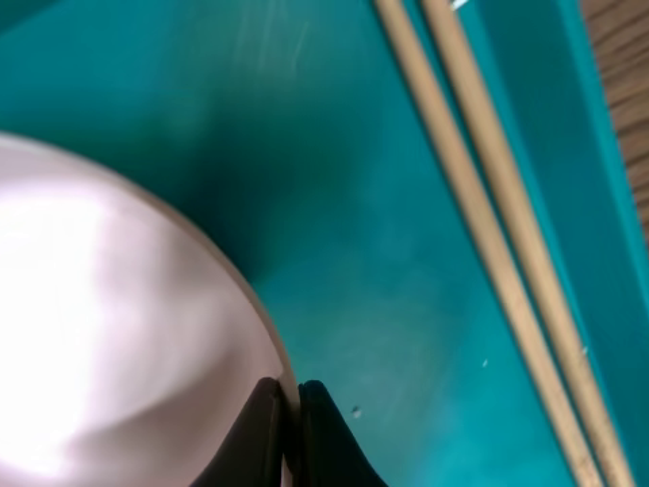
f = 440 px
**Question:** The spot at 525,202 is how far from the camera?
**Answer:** 12.5 centimeters.

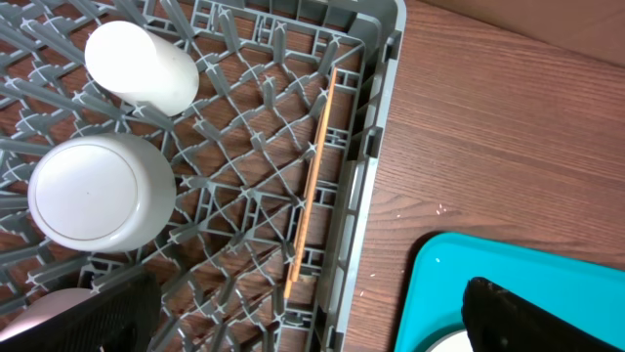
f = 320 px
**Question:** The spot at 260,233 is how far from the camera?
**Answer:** 36.4 centimeters.

